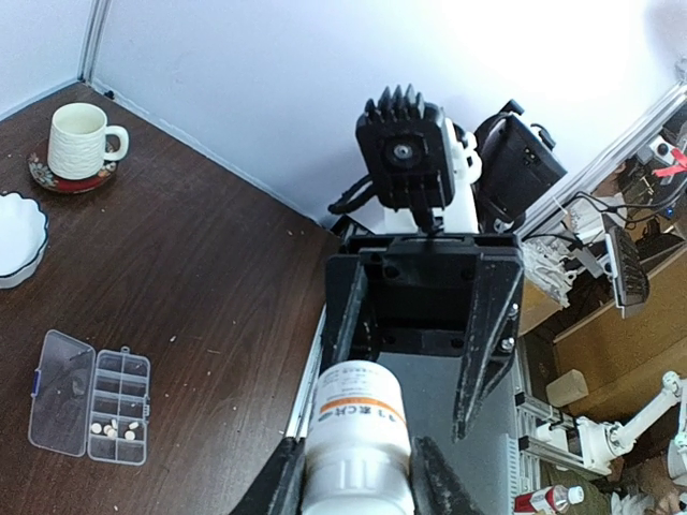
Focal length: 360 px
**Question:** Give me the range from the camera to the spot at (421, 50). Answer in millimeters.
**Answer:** That's 527 mm.

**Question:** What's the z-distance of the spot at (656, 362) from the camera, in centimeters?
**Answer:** Maybe 178.7 cm.

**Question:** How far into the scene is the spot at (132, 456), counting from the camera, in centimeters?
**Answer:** Roughly 30.5 cm from the viewpoint.

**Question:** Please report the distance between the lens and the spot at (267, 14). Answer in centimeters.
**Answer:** Looks like 52.0 cm.

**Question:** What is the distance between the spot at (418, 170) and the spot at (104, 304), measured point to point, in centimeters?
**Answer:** Around 42.8 cm, point to point.

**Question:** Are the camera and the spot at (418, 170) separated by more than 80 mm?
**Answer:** yes

